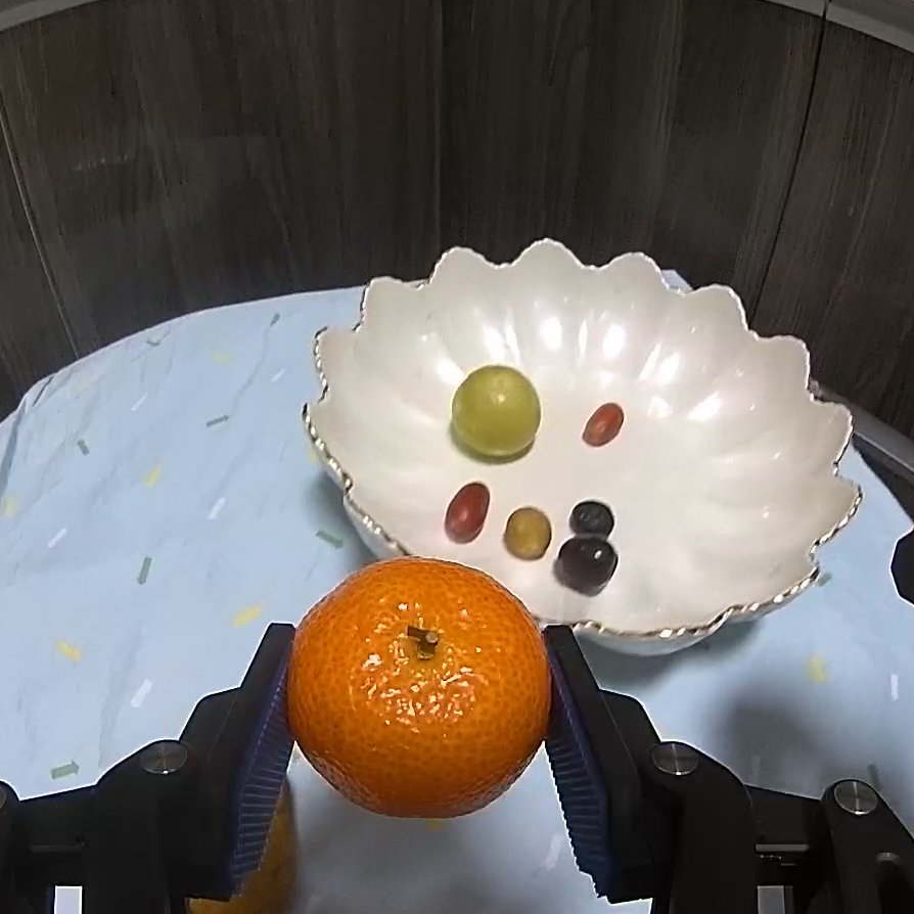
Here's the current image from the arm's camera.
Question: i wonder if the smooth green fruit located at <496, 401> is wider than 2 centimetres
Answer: Yes

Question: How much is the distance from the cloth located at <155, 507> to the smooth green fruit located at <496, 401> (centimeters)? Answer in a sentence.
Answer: The 3D distance between the cloth located at <155, 507> and the smooth green fruit located at <496, 401> comes to 19.3 centimetres.

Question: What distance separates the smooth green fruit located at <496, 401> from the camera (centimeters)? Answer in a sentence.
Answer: Measured from the camera, the smooth green fruit located at <496, 401> is 31.8 centimetres away.

